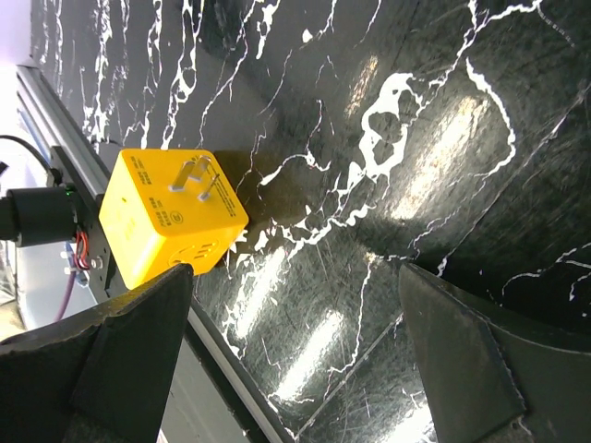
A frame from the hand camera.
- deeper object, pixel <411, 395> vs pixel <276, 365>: pixel <276, 365>
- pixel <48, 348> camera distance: 68 millimetres
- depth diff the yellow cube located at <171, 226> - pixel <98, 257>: -200 millimetres
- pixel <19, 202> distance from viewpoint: 357 millimetres
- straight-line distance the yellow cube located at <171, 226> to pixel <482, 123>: 146 millimetres
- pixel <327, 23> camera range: 163 millimetres
